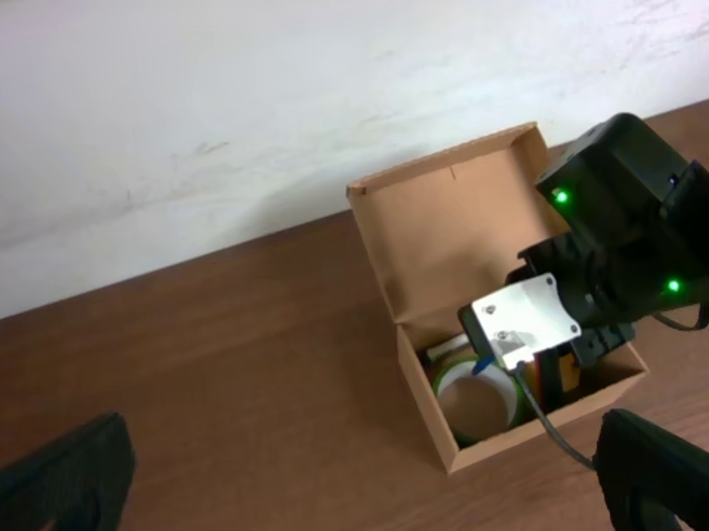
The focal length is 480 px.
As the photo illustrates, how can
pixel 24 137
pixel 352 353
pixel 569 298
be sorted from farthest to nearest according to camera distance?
pixel 352 353
pixel 24 137
pixel 569 298

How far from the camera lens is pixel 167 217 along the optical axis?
1.960 ft

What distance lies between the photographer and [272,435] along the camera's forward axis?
20.78 inches

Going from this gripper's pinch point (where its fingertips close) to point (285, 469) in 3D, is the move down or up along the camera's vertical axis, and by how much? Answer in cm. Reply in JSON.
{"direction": "down", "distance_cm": 18.2}

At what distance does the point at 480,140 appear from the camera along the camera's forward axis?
18.18 inches

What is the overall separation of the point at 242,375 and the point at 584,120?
585 mm

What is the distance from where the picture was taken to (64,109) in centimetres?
44.6

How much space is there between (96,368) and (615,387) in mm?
581

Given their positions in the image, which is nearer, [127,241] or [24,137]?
[24,137]

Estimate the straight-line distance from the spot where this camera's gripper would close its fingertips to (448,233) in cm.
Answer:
40.3

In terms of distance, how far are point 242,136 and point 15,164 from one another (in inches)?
8.69

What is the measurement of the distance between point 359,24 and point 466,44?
0.421ft

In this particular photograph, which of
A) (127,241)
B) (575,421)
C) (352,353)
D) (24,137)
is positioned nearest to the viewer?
(24,137)

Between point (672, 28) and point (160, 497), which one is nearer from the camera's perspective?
point (160, 497)

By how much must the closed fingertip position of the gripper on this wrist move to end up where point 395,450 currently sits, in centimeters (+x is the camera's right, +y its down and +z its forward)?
(4.1, 16.2, 40.8)

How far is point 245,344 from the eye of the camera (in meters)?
0.59

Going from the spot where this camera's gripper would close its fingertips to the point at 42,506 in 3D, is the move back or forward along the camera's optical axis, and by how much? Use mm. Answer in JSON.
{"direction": "back", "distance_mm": 24}

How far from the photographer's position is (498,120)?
0.63 m

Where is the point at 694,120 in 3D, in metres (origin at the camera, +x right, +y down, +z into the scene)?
(0.520, -0.222, 0.708)

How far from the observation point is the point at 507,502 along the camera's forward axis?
0.46 meters

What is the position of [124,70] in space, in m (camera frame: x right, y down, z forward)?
(-0.204, -0.175, 0.432)

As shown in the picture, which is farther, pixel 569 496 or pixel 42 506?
pixel 569 496

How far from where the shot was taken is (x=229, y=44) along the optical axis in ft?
1.44

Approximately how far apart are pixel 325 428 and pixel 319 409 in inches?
0.89

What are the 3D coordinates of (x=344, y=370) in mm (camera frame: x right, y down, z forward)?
(-11, 123, 558)

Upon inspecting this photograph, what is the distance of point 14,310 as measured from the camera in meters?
0.65

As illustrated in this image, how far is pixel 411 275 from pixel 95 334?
427 millimetres
